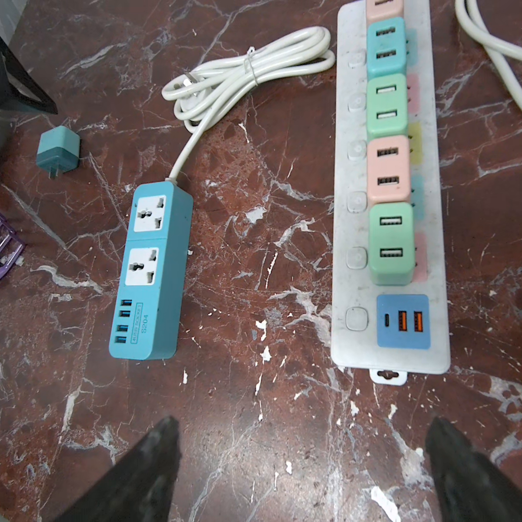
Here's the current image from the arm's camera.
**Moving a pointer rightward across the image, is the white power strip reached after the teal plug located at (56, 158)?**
yes

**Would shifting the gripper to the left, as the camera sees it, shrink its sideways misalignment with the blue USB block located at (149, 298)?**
yes

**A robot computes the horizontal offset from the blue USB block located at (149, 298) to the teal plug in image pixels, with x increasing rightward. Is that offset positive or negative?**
negative

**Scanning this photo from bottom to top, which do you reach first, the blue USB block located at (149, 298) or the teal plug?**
the blue USB block

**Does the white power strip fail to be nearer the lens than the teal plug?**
no

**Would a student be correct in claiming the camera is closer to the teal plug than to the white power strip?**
no

